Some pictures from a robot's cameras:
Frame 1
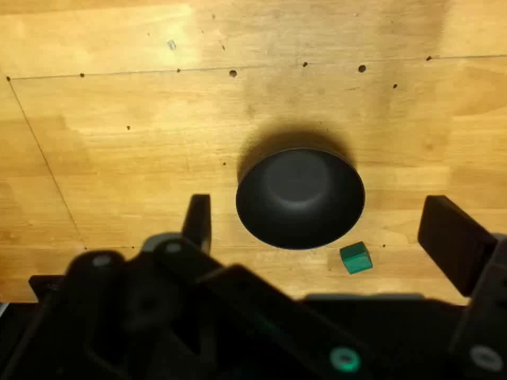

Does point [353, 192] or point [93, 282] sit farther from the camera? point [353, 192]
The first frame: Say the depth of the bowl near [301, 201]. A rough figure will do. roughly 62 cm
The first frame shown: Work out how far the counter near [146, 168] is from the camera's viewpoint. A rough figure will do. roughly 60 cm
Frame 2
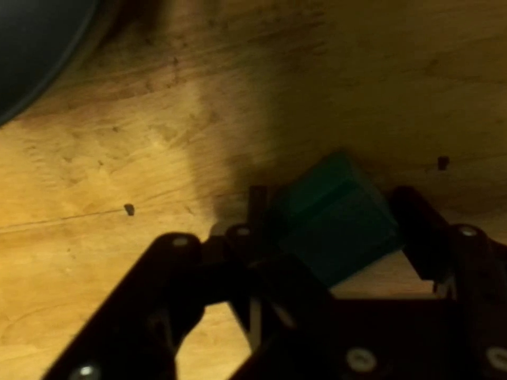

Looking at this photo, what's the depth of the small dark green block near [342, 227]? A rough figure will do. roughly 14 cm
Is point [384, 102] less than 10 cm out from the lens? no
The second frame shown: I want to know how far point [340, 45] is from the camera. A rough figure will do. roughly 14 cm
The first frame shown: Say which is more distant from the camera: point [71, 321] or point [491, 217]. point [491, 217]
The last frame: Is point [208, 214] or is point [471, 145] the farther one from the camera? point [208, 214]
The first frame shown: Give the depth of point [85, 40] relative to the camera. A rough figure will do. roughly 49 cm
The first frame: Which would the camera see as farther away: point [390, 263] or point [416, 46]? point [390, 263]
